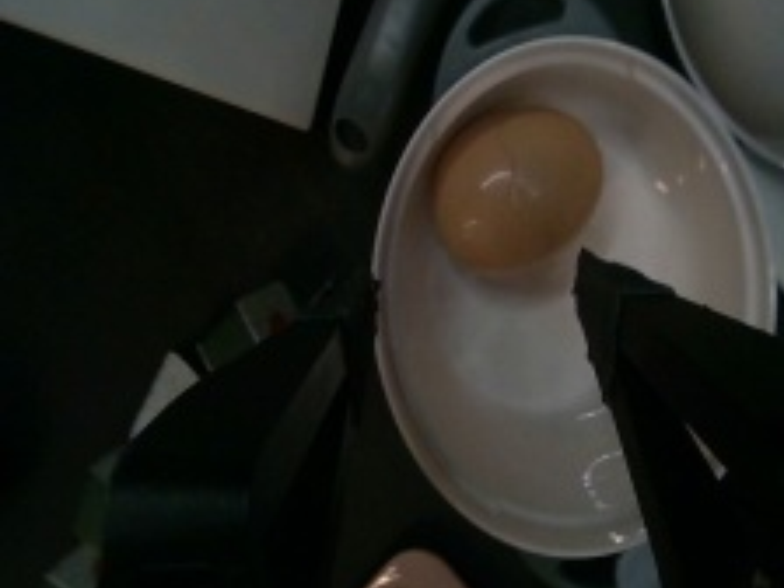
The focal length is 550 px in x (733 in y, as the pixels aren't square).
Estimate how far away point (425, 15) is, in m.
0.183
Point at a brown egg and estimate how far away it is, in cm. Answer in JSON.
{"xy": [512, 187], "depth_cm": 18.0}
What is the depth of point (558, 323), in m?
0.205
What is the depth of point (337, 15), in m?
0.212
